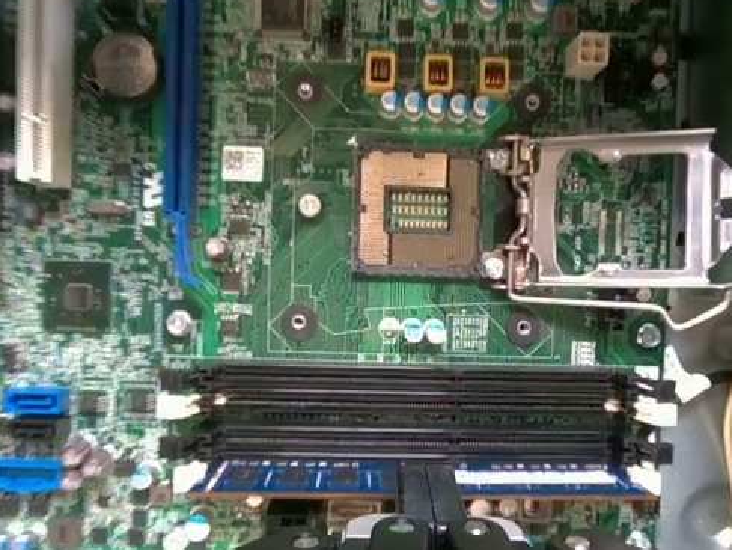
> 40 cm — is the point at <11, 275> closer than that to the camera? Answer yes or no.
Yes.
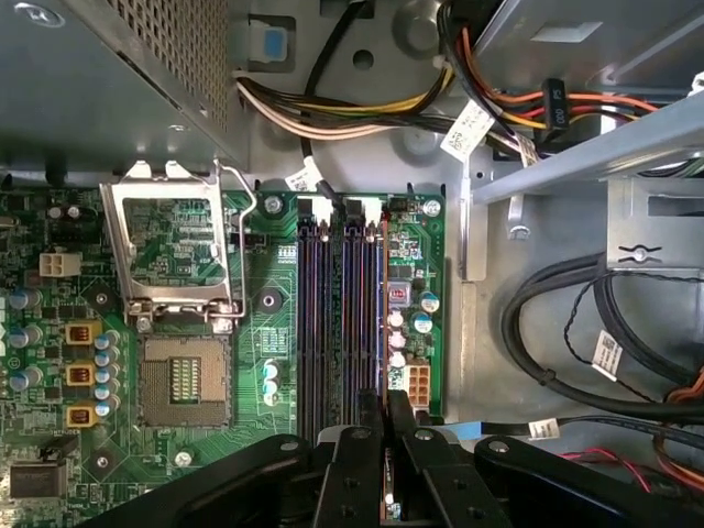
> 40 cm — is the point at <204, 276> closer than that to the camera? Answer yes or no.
Yes.
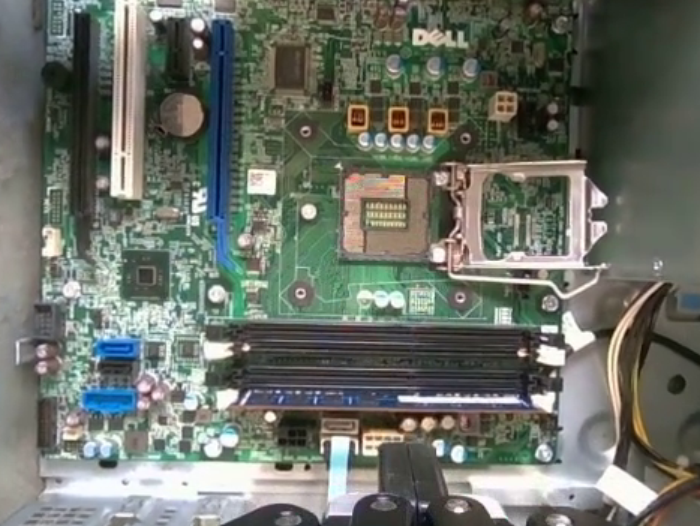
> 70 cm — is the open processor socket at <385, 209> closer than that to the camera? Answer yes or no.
Yes.
